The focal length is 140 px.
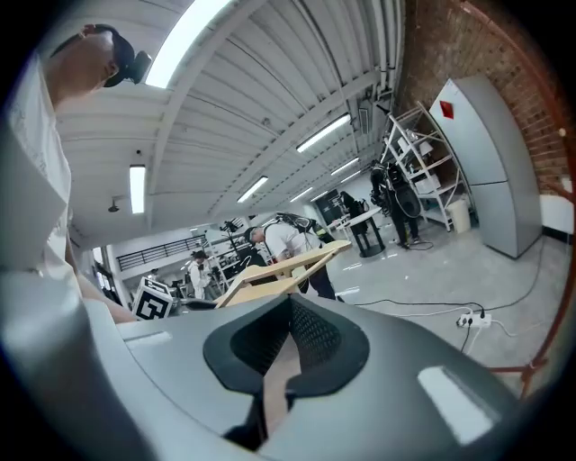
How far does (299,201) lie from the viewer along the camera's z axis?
505.6 cm

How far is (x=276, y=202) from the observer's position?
15.573ft

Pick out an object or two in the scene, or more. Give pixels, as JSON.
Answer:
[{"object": "clothes hanger", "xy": [289, 266]}]

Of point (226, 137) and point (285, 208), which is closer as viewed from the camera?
point (226, 137)

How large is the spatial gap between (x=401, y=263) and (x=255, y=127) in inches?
120.74

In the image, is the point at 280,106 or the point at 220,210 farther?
the point at 220,210

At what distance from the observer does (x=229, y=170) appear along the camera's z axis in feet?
9.079

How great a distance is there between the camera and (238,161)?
263.9 centimetres

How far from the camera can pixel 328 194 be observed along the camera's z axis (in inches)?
193.18

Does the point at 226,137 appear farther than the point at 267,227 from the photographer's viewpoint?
Yes

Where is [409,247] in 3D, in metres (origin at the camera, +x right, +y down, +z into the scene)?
(1.928, 0.341, 1.758)

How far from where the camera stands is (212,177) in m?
2.661

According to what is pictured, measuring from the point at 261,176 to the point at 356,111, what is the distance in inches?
108.95

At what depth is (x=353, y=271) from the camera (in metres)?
2.170

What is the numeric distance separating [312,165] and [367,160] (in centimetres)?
218.6

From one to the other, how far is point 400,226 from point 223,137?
10.386 feet

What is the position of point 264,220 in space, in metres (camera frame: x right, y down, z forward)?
(-0.866, -0.203, 4.658)

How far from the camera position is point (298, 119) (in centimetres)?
216.4
